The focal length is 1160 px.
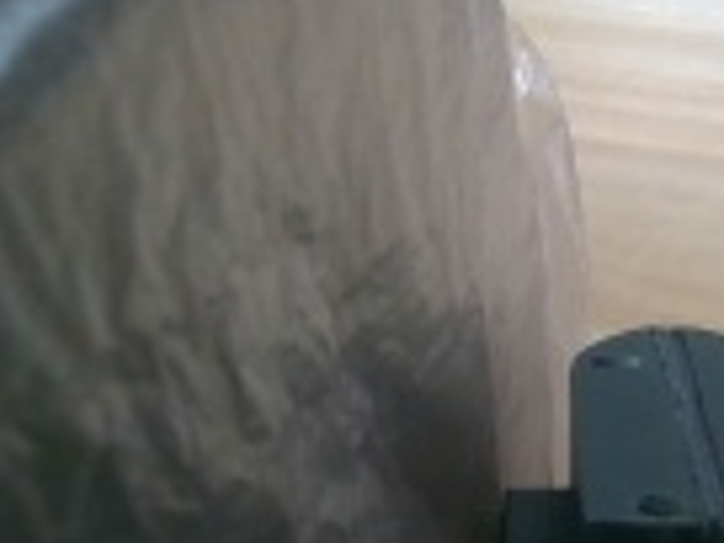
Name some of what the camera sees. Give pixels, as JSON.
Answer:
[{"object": "liner", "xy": [29, 332]}]

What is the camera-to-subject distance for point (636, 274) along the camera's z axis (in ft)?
0.820

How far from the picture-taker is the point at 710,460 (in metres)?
0.086

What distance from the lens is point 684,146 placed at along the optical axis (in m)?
0.278

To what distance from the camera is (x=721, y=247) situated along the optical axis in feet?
0.812

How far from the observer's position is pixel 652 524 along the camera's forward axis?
0.078 m

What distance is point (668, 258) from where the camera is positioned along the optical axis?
0.251 m
